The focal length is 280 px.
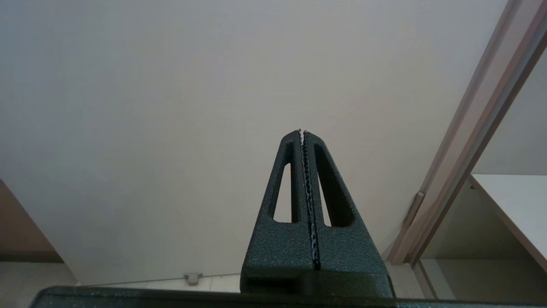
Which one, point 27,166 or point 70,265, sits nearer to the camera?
point 27,166

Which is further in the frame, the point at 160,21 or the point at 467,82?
the point at 467,82

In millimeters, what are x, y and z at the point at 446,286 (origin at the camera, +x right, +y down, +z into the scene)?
(479, 367, 759)

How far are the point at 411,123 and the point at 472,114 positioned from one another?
0.105 meters

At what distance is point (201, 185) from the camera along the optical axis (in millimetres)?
596

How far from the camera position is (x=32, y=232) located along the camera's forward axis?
0.816 m

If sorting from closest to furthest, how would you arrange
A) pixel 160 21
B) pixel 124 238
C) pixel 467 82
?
pixel 160 21
pixel 467 82
pixel 124 238

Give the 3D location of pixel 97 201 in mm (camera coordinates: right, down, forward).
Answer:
(-392, 104, 610)

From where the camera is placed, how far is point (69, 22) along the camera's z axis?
39.5 cm

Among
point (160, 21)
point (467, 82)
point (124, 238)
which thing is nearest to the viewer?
point (160, 21)

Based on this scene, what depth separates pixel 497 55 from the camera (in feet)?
1.443

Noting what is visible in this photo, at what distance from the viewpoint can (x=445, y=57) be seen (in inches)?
17.83

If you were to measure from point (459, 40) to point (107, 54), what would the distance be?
0.553 metres

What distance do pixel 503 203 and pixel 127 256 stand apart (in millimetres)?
892

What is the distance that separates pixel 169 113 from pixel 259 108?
0.160 meters

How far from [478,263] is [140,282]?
100.1 cm

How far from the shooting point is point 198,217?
0.658 m

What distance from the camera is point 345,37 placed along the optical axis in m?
0.427

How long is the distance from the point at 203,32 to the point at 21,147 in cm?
42.3

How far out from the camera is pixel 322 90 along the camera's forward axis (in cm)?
48.0

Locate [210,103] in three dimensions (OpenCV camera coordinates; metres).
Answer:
(-0.111, -0.088, 0.483)

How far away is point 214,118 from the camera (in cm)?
50.1
